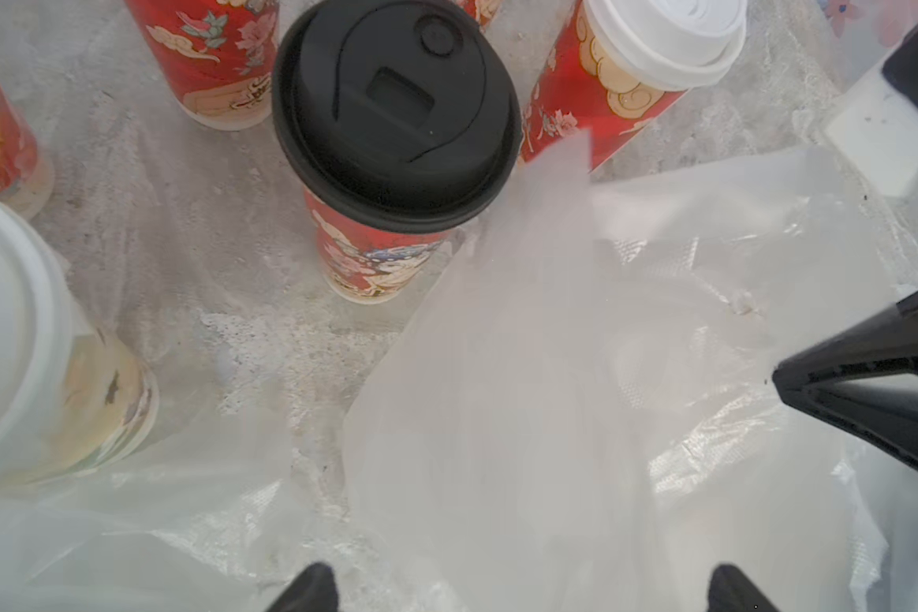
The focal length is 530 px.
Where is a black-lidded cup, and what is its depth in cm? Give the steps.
Location: (397, 116)
Endpoints: (295, 170), (515, 95)
Size in the image = sqrt((515 - 295)^2 + (170 - 95)^2) = 232 px
Actual size ≈ 8.0 cm
Depth = focal length * actual size / size in the image = 530 * 8.0 / 232 = 18.3 cm
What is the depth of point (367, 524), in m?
0.304
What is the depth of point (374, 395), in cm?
32.0
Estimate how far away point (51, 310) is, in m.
0.139
